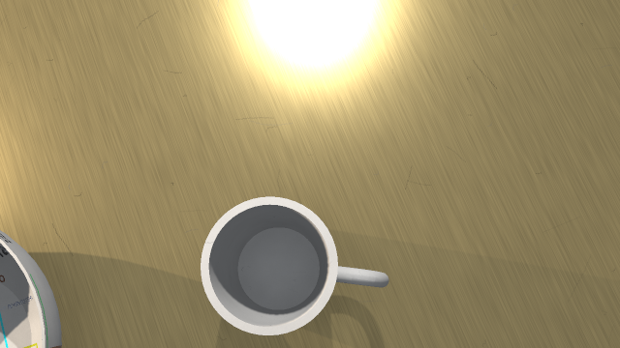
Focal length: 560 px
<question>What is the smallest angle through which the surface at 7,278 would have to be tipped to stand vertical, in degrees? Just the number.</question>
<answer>55</answer>
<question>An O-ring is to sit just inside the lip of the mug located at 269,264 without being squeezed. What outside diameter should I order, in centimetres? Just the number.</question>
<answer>7.3</answer>
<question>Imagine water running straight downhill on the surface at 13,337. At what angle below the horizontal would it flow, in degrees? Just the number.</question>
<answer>0</answer>
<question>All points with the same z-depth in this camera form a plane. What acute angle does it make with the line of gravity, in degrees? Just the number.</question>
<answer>79</answer>
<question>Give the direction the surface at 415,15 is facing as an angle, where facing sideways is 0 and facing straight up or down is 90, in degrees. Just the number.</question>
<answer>90</answer>
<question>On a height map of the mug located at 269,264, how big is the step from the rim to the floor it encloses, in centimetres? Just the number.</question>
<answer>10.1</answer>
